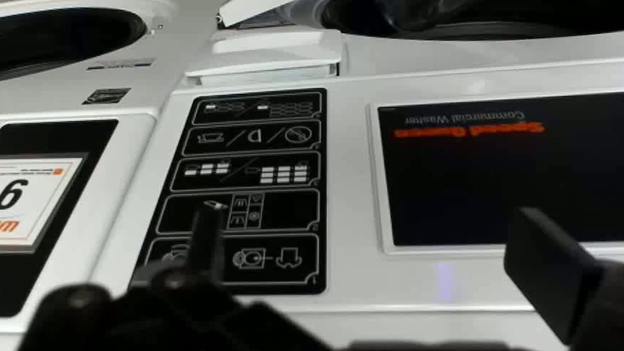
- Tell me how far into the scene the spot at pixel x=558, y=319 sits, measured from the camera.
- 13.9 cm
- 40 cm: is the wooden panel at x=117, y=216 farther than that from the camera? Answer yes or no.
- No wooden panel visible
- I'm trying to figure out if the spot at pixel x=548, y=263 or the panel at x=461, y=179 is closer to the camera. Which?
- The spot at pixel x=548, y=263
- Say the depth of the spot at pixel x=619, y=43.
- 44.4 cm
